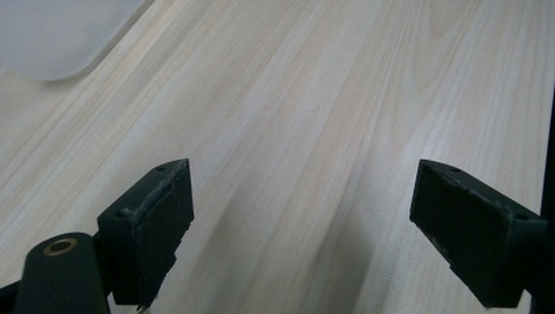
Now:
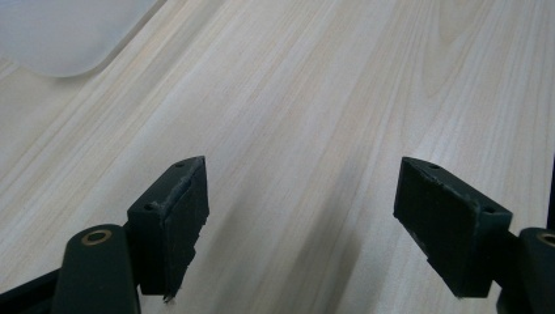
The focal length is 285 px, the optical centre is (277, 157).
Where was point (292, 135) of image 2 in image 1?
[282, 132]
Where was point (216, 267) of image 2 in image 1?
[207, 267]
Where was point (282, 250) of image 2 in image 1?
[272, 248]
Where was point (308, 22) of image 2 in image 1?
[297, 19]
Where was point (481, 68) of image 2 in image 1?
[472, 60]
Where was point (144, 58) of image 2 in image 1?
[132, 59]
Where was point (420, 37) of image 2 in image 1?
[411, 30]
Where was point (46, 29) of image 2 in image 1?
[33, 32]
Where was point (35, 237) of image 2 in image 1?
[26, 241]
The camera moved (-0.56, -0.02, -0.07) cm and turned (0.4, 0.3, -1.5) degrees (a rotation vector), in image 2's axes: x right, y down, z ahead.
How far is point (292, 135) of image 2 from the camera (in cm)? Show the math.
Same point in image 1: (282, 132)
Lens distortion: small
Without the rotation = (282, 132) rotated by (-0.4, -0.3, 1.5) degrees = (281, 134)
Parallax in x = 281 − 292 = -11 px
Pixels from centre = 281 − 277 = 4 px
Depth = (focal length × move right − pixels from centre × move ahead) ÷ parallax = (285 × (-0.56) − 4 × (-0.07)) ÷ (-11) = (-159.6 − (-0.28)) ÷ (-11) = -159.32 ÷ (-11) = 14.5 cm
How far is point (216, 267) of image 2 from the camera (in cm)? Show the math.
Same point in image 1: (207, 267)
Lens distortion: small
Without the rotation = (207, 267) rotated by (-0.4, -0.3, 1.5) degrees = (202, 268)
Parallax in x = 202 − 216 = -14 px
Pixels from centre = 202 − 277 = -75 px
Depth = (focal length × move right − pixels from centre × move ahead) ÷ parallax = (285 × (-0.56) − (-75) × (-0.07)) ÷ (-14) = (-159.6 − 5.25) ÷ (-14) = -164.85 ÷ (-14) = 11.8 cm
